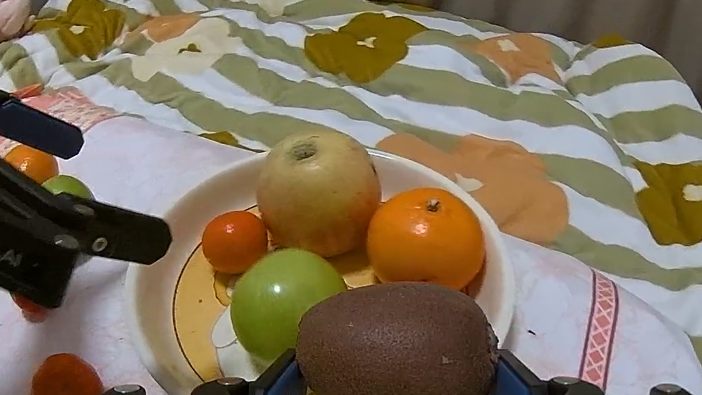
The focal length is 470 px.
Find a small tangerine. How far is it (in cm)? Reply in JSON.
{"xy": [65, 380], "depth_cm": 17.4}
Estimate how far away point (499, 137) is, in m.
0.711
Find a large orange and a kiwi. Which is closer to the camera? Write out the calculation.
Large orange: at (425, 237), depth: about 23.0 cm
Kiwi: at (397, 354), depth: about 11.9 cm
Depths: 11.9 < 23.0
Answer: kiwi
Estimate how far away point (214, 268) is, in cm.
26.2
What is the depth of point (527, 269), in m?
0.283
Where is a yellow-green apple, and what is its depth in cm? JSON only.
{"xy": [318, 196], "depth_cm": 24.0}
